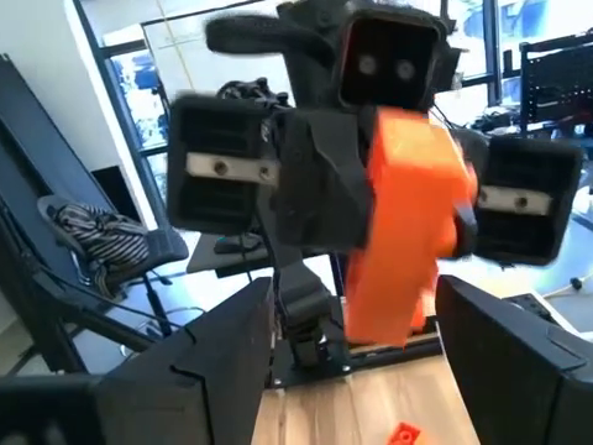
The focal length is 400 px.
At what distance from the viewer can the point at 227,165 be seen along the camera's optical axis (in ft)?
0.581

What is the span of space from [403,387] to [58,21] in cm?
366.4

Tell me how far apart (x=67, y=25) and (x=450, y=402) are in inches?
146.34

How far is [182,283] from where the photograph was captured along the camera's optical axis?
2.559 meters

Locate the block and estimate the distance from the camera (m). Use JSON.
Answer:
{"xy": [407, 235], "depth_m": 0.108}

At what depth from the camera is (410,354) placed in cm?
62.0

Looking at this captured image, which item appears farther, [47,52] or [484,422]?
[47,52]

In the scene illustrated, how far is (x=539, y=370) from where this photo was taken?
0.061 m

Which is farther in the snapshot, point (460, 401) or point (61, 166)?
point (61, 166)

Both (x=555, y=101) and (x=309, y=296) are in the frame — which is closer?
(x=309, y=296)

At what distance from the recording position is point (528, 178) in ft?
0.595

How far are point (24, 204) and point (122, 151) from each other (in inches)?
43.30

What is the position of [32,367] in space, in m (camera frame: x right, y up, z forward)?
(-1.617, -0.893, 2.547)

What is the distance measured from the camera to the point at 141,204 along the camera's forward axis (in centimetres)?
372.3

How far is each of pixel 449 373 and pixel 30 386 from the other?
631 mm

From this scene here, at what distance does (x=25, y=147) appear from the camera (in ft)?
8.903

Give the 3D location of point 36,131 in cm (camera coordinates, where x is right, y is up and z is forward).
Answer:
(-181.2, 63.5, 290.0)

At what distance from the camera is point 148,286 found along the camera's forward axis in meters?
2.063
